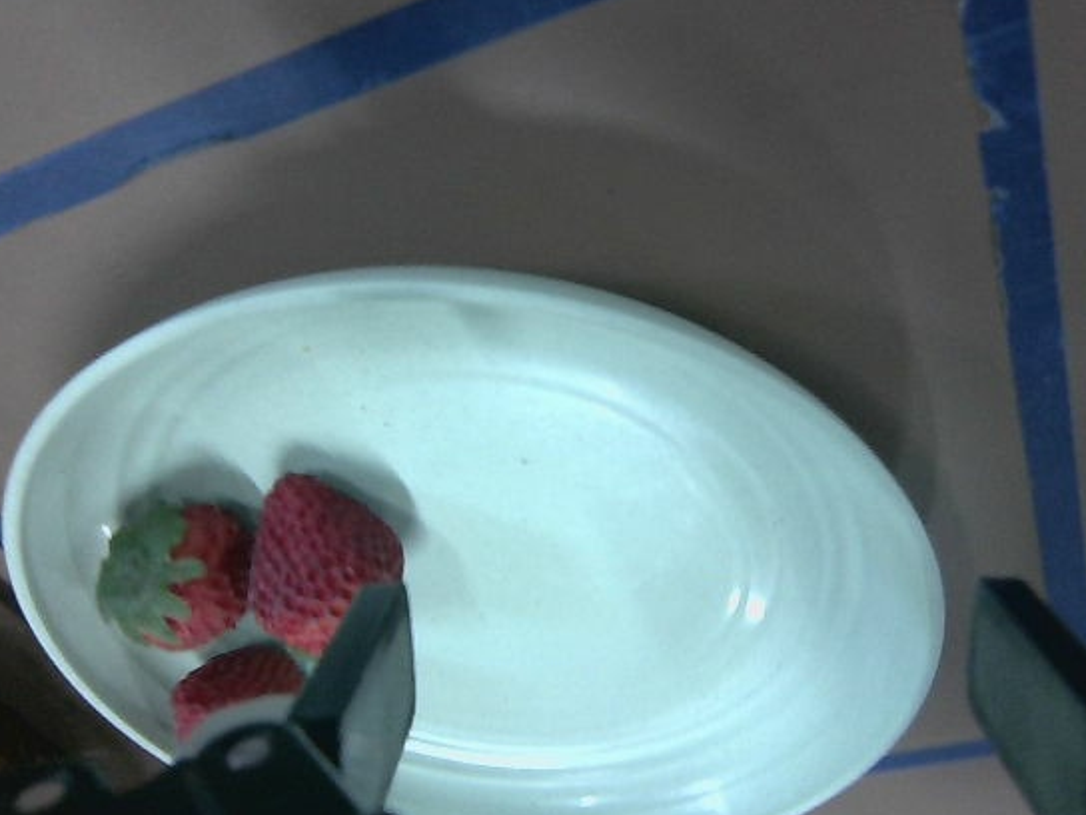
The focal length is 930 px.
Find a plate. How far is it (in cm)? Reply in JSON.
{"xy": [675, 596], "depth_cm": 22.3}
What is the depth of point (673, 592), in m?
0.222
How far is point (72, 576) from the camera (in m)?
0.205
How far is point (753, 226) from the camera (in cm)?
16.3
